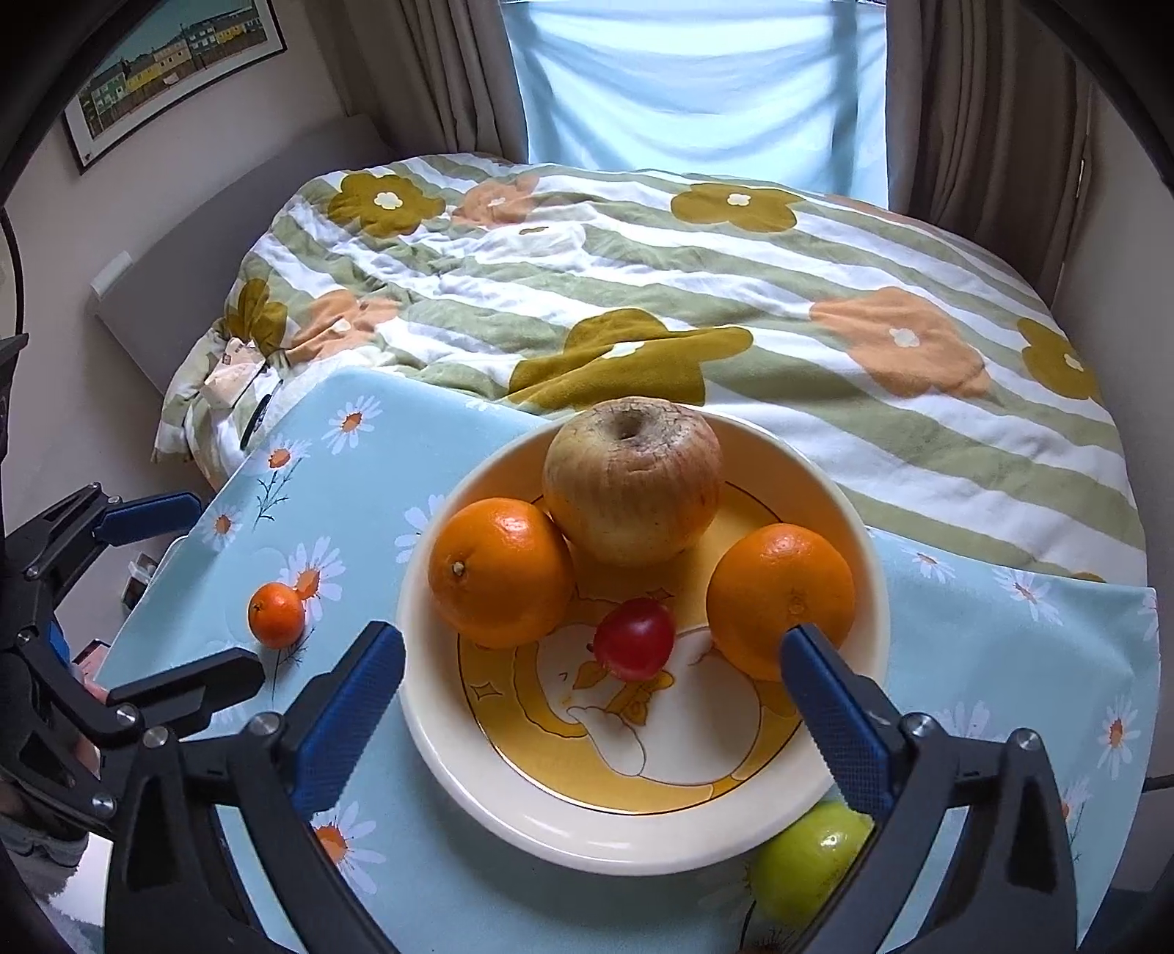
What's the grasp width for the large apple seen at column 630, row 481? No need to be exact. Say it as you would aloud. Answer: Seven centimetres
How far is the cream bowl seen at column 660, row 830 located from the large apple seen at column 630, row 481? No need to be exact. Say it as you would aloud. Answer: Thirteen centimetres
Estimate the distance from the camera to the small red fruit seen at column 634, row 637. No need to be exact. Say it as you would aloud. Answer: Sixteen centimetres
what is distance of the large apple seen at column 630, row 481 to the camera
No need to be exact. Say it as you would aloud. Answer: Fifteen centimetres
